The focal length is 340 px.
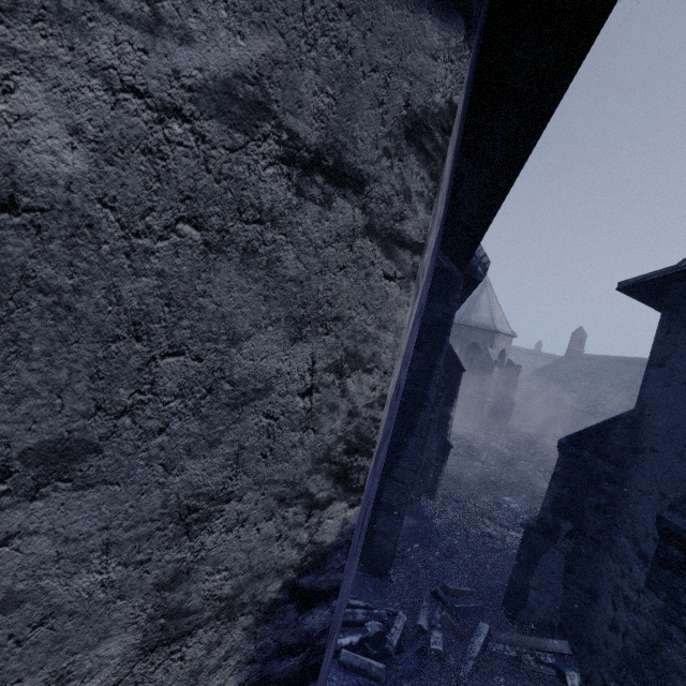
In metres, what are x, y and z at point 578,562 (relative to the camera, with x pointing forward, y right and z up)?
(6.34, 4.35, -4.05)

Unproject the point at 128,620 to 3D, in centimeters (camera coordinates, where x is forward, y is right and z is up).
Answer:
(113, -71, -91)

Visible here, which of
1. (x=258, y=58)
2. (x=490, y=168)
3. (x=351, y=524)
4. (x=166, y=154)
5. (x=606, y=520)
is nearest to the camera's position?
(x=166, y=154)

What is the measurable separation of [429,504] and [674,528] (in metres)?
8.34

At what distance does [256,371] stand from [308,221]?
1.89 feet

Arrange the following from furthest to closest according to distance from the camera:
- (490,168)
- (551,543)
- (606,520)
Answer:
(551,543), (606,520), (490,168)

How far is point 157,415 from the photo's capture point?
1.07m

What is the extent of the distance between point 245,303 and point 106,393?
48 cm

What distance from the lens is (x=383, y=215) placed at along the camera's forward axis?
4.72ft

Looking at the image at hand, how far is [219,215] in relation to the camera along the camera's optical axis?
107 centimetres

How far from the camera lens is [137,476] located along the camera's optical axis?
1072 mm

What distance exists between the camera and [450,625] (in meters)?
6.12

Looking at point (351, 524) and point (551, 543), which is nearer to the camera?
point (351, 524)

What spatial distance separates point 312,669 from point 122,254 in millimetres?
2031

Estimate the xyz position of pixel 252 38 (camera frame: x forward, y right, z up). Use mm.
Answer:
(1040, -275, 925)

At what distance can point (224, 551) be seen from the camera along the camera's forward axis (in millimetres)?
1290

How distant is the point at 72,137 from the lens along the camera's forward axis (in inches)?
33.5

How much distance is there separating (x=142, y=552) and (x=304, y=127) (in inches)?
59.9

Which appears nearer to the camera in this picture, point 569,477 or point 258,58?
point 258,58

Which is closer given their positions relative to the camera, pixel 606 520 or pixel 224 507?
pixel 224 507

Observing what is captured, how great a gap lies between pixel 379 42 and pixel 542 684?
8.79 metres

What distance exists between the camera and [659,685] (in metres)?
3.42

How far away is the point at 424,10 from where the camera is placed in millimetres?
1377
